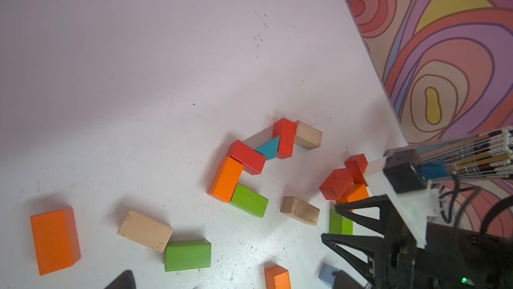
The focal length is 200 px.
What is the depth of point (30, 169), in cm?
23.4
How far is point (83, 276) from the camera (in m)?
0.241
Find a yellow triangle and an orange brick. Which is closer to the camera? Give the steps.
Yellow triangle: at (441, 10), depth ≈ 42.6 cm
Orange brick: at (55, 238), depth ≈ 21.3 cm
Comparison: 21.3 < 42.6
Answer: orange brick
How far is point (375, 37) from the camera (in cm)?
53.9
